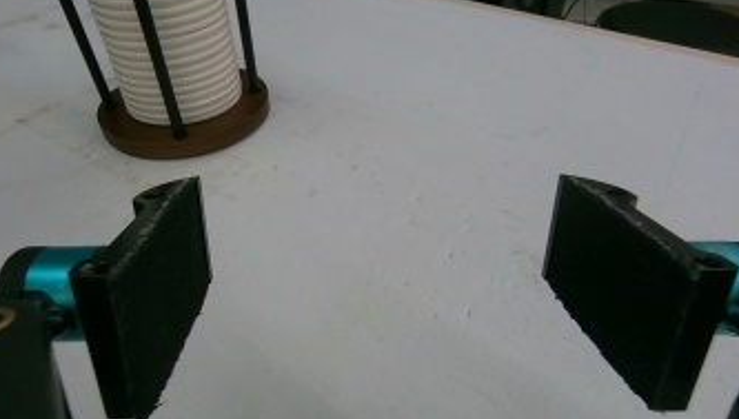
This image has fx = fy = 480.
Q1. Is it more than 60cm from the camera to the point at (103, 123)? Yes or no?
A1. No.

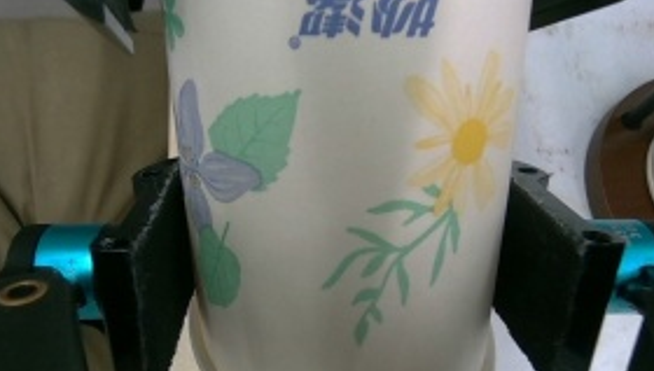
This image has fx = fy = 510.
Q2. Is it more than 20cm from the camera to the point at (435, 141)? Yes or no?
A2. No.

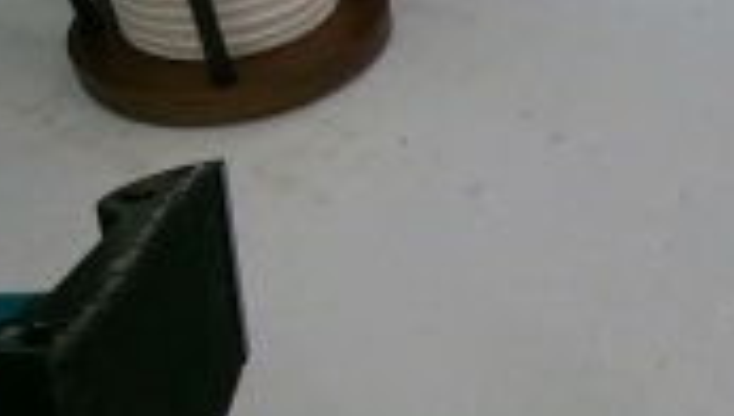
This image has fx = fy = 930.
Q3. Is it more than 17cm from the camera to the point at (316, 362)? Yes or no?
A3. Yes.

